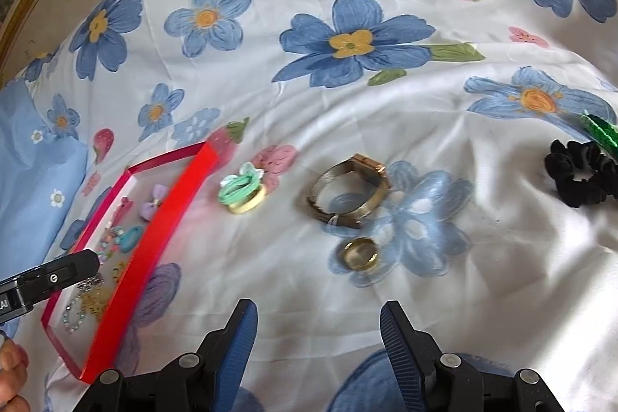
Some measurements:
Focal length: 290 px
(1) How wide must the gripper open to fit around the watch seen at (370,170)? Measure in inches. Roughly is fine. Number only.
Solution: 2
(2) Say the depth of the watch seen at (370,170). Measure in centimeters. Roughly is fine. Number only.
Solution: 21
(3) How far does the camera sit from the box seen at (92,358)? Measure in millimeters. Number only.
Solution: 167
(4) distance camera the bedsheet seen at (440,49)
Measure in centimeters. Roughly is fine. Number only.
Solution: 33
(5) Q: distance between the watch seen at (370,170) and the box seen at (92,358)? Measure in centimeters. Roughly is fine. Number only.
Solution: 28
